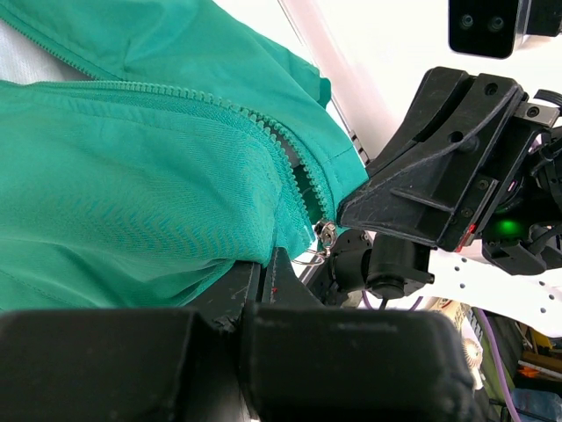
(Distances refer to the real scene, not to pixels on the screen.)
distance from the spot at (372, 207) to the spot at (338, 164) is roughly 1.2 in
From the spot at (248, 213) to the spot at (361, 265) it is 15.8 in.
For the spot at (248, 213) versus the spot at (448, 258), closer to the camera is the spot at (248, 213).
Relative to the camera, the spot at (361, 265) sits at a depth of 19.7 in.
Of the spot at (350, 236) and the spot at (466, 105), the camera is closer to the spot at (466, 105).
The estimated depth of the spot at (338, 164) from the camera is 6.7 in.
